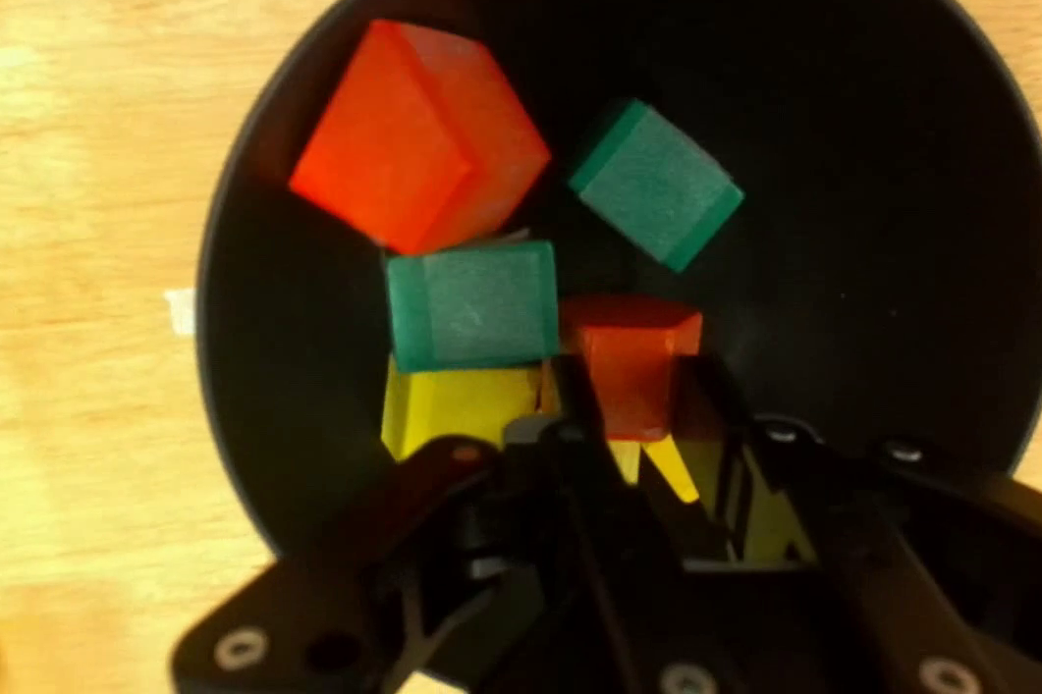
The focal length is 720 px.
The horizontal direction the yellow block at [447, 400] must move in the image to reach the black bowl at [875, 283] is right.
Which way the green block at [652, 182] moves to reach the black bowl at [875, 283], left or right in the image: right.
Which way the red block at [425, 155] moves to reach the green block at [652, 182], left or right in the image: right.
